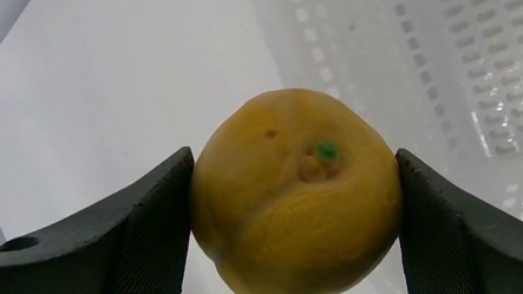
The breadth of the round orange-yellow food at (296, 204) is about 2.2in.
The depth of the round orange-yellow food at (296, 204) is 4.3in.
